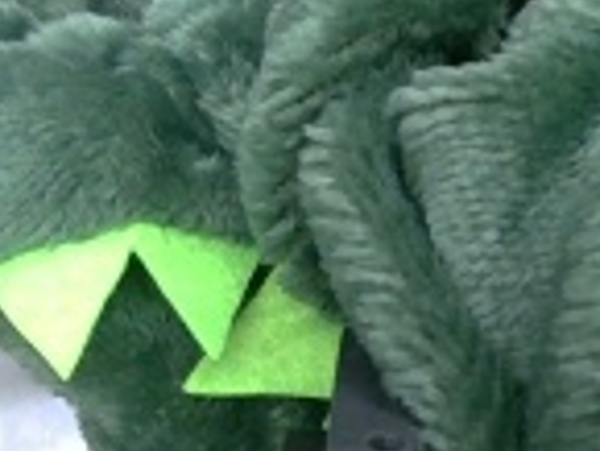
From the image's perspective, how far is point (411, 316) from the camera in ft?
0.251

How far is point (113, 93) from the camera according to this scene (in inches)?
3.83

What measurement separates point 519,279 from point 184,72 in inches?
1.72

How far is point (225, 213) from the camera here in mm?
97

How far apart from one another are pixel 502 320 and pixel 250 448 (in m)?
0.036

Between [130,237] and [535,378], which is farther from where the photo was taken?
[130,237]

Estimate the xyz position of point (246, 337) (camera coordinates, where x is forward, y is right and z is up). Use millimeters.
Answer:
(97, -6, -12)

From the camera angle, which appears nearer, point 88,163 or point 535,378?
point 535,378

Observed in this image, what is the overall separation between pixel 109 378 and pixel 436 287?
40 millimetres

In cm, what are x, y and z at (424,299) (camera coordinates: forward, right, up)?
(7.7, 1.1, -0.6)

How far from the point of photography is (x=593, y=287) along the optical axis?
7.1cm

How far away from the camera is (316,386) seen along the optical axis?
0.094 metres

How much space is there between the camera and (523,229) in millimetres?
78

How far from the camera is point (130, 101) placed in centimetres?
9.7

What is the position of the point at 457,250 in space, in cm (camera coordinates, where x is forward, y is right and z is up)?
(7.9, 1.4, -0.2)

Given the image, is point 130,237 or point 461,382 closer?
point 461,382

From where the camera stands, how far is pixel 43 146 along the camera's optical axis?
9.4 cm

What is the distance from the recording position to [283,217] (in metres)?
0.087

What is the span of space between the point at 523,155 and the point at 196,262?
0.119 ft

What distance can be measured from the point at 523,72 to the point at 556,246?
1.6 centimetres
